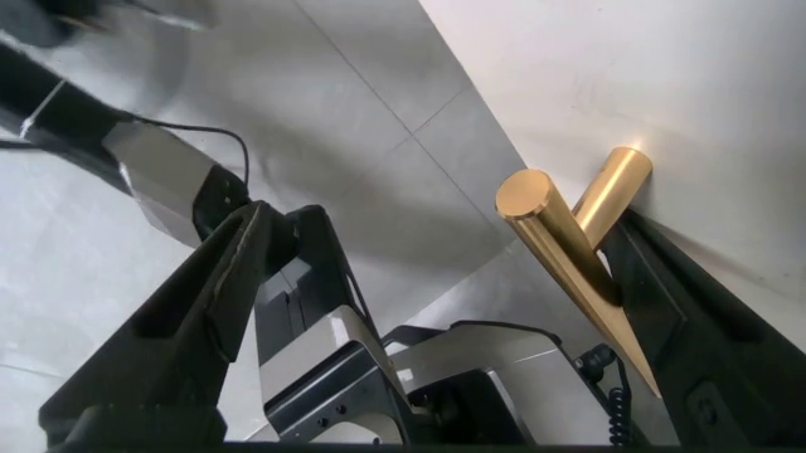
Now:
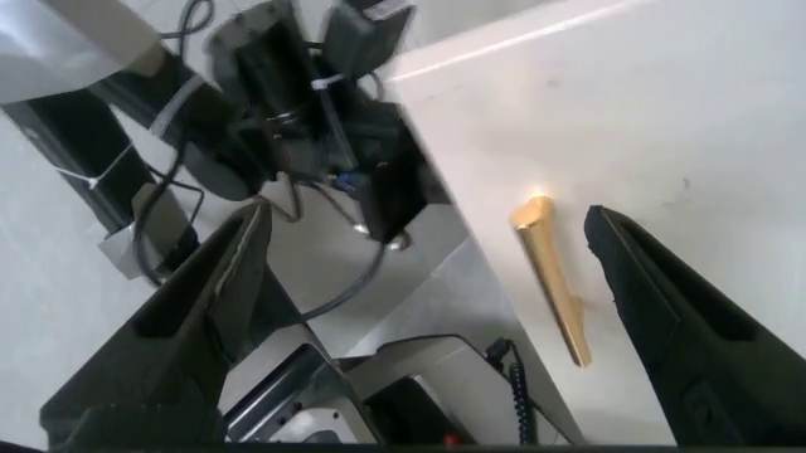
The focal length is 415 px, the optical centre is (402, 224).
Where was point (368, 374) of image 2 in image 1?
[437, 353]
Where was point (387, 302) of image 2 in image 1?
[473, 274]
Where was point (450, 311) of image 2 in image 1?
[544, 301]
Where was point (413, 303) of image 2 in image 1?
[503, 281]
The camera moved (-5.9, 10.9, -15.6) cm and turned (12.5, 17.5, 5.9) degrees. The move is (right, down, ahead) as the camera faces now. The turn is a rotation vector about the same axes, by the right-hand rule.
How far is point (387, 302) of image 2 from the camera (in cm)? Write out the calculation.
In image 1: (473, 274)
Lens distortion: small
Without the rotation = (473, 274) rotated by (-12.5, -17.5, -5.9) degrees = (355, 368)
Parallax in y = 368 - 302 = 66 px
Pixels from centre = 368 - 224 = 144 px
Depth = (focal length · move down - pixels from centre · move ahead) / parallax = (415 · 10.9 - 144 · (-15.6)) / 66 = (4523.5 - (-2246.4)) / 66 = 6769.9 / 66 = 102.6 cm
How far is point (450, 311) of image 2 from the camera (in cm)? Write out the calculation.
In image 1: (544, 301)
Lens distortion: small
Without the rotation = (544, 301) rotated by (-12.5, -17.5, -5.9) degrees = (428, 384)
Parallax in y = 384 - 311 = 73 px
Pixels from centre = 384 - 224 = 160 px
Depth = (focal length · move down - pixels from centre · move ahead) / parallax = (415 · 10.9 - 160 · (-15.6)) / 73 = (4523.5 - (-2496)) / 73 = 7019.5 / 73 = 96.2 cm
